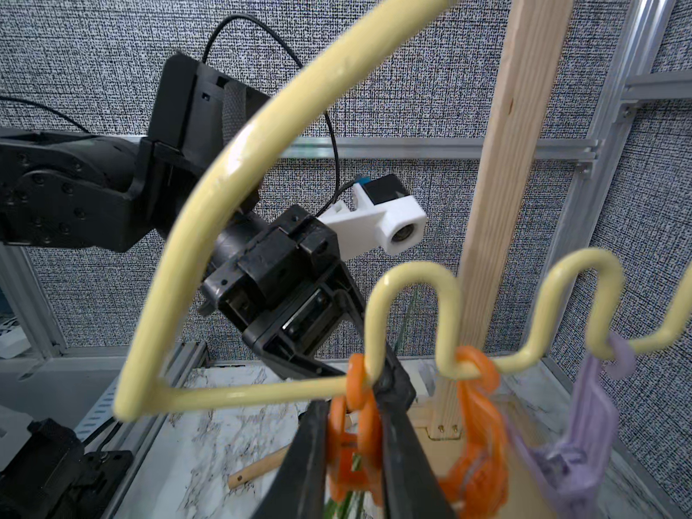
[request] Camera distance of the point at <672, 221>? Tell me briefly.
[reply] The camera is separated from the point at <672, 221> by 39 cm.
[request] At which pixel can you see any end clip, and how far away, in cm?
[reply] <348, 449>, 9 cm
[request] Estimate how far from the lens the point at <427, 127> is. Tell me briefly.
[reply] The camera sees the point at <427, 127> at a depth of 48 cm.
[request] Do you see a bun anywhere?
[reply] no
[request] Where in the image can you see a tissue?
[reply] I can't see the tissue here.
